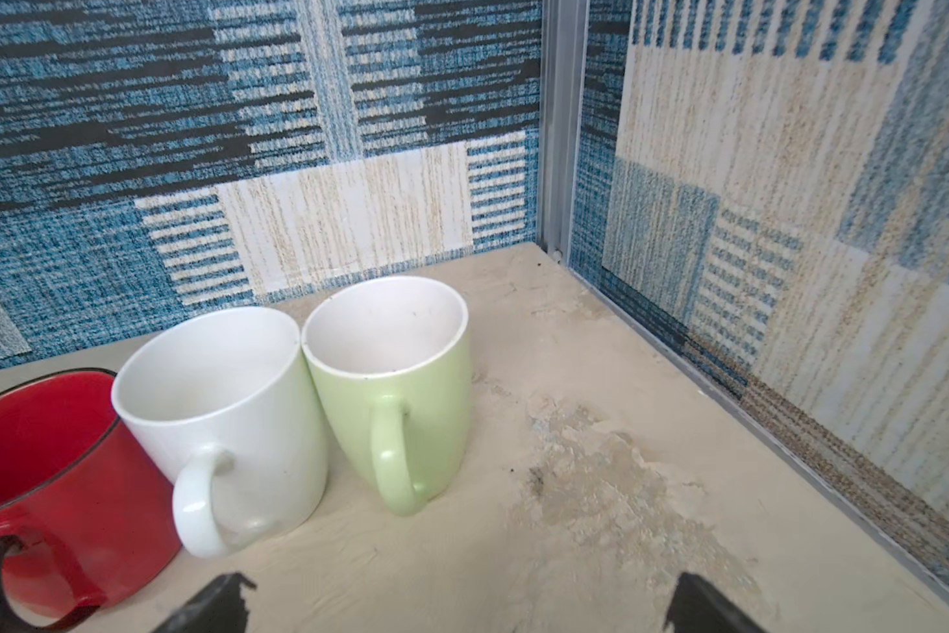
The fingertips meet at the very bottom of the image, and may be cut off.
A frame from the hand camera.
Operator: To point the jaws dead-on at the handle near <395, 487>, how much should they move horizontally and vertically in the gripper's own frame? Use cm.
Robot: 2.3 centimeters left and 3.1 centimeters down
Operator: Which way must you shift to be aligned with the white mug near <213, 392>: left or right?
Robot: left
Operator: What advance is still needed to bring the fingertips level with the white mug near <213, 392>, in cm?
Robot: about 14.6 centimeters
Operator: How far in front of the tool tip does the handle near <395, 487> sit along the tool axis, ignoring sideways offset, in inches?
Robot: about 2.7 inches
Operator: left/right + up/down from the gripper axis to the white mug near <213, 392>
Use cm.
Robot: 13.2 centimeters left and 3.8 centimeters down
